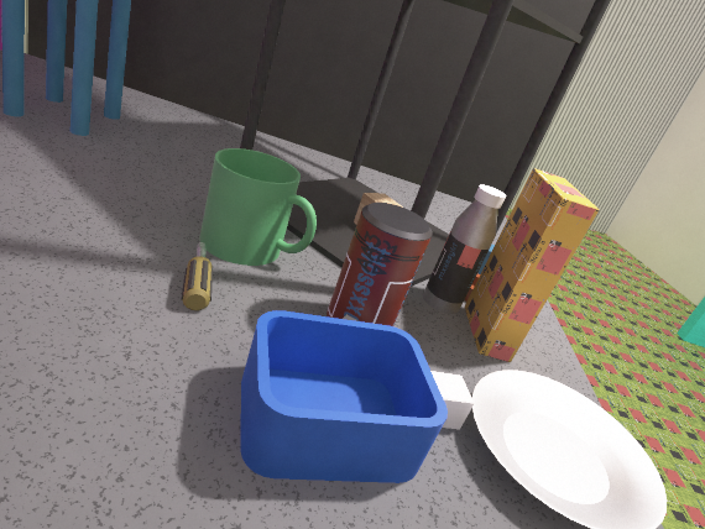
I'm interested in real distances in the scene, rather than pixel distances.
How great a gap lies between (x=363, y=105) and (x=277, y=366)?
2.357ft

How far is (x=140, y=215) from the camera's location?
547mm

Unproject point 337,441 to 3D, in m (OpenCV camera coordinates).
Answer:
(-0.010, 0.110, 0.309)

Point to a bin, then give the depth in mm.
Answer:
(338, 382), 407 mm

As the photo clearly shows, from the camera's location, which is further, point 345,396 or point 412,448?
point 345,396

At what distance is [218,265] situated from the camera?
0.509 meters

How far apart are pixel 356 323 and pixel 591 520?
21.4 cm

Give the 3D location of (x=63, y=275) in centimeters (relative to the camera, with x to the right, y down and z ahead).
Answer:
(-24.6, 0.9, 42.3)

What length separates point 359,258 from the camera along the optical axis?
0.431 metres

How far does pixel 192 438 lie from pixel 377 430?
121mm

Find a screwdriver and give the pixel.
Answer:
[198,281]

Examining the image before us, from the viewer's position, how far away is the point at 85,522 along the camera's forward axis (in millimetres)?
261

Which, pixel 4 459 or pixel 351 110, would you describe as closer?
pixel 4 459

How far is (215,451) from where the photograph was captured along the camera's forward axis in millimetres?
321

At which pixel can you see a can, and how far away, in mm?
(380, 263), 422 mm

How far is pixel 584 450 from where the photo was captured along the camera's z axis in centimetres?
42.7

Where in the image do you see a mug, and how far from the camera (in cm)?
[252,208], 49.2 cm

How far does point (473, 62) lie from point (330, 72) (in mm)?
589

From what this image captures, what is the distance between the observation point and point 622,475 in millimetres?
406

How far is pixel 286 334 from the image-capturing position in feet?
1.252

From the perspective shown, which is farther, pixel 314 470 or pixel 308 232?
pixel 308 232
